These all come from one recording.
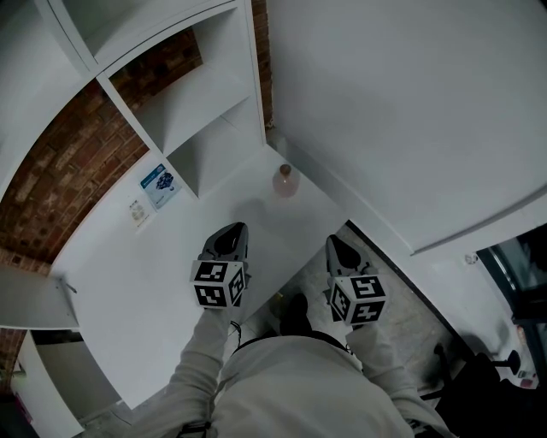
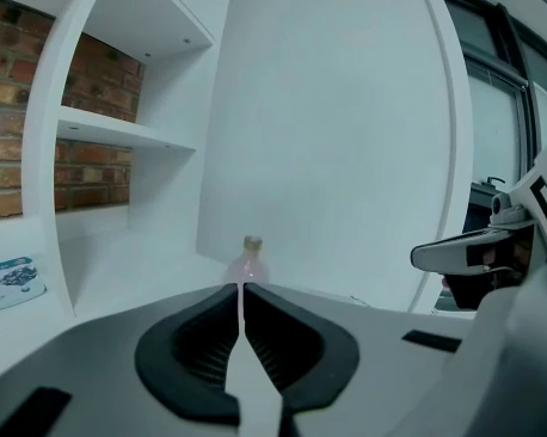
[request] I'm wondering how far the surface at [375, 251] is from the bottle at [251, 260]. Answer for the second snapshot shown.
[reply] About 0.502 m.
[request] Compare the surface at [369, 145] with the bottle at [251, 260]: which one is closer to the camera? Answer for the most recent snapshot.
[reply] the bottle at [251, 260]
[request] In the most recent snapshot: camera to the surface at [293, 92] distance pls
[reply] Roughly 0.555 m from the viewpoint.
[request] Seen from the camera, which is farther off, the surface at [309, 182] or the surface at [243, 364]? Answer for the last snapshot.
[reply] It would be the surface at [309, 182].
